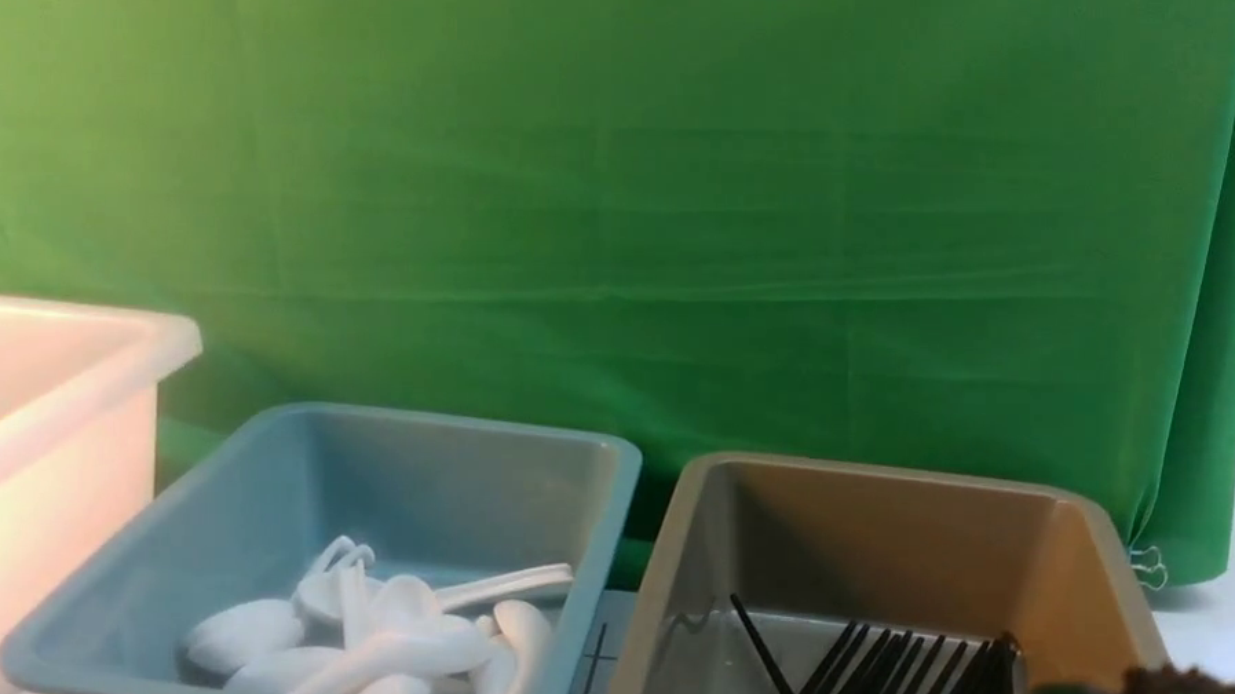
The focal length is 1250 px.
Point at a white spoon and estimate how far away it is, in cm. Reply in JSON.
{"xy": [434, 647], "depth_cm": 60.6}
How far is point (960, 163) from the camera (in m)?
0.634
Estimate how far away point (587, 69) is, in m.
0.643
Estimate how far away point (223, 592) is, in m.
0.653
